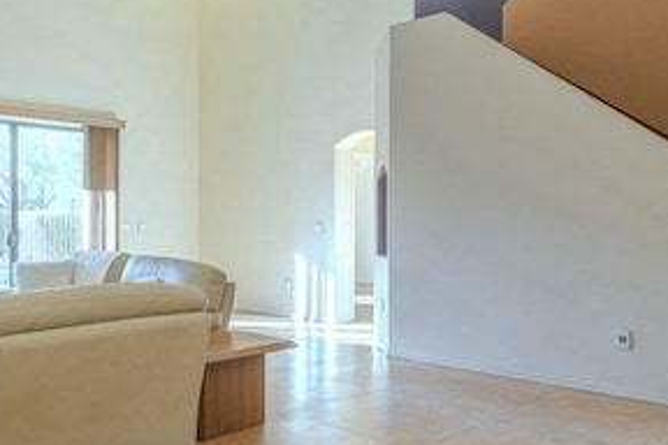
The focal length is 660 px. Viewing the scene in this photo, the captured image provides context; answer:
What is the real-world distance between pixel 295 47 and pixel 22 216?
4042mm

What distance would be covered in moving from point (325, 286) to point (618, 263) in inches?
153

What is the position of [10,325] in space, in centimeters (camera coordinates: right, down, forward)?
(-119, 38, 231)

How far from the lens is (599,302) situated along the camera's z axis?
4938mm

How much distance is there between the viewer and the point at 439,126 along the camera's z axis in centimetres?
569

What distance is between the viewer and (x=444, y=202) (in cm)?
566

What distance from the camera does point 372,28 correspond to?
304 inches

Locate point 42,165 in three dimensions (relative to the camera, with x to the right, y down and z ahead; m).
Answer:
(-3.67, -0.72, 7.98)

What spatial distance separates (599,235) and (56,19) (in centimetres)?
657

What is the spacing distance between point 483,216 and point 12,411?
157 inches

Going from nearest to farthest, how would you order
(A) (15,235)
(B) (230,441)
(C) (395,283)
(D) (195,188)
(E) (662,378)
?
(B) (230,441) < (E) (662,378) < (C) (395,283) < (A) (15,235) < (D) (195,188)

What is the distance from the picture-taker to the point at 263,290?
28.9ft

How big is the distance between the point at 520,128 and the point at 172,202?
549cm

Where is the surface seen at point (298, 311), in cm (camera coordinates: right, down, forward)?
(-48, 113, 836)

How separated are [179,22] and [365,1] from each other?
3034 mm

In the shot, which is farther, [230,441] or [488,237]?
[488,237]

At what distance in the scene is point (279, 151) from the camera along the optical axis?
8.62 metres

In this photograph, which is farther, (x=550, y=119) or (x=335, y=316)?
(x=335, y=316)

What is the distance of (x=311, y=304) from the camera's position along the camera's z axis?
27.1ft

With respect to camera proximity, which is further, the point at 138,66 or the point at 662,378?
the point at 138,66

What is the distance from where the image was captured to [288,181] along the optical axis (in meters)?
8.54

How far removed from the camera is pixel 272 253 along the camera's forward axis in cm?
870

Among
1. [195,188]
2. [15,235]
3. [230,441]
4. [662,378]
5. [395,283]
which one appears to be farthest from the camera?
[195,188]
